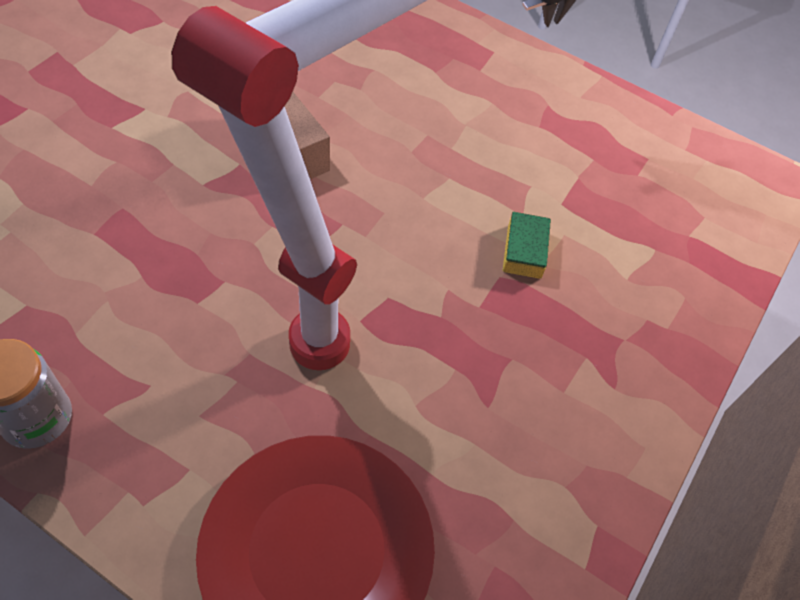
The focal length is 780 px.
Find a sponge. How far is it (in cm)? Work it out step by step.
Location: (527, 245)
Opposite edges: (506, 241), (548, 248)
Span in the image = √((548 − 506)² + (248 − 241)²) = 43 px
Physical span ≈ 5.9 cm
Distance = focal length × physical span ÷ span in the image = 780 × 5.9 ÷ 43 = 107.0 cm
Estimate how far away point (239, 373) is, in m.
0.993
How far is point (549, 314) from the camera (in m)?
1.076
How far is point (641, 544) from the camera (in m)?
0.912
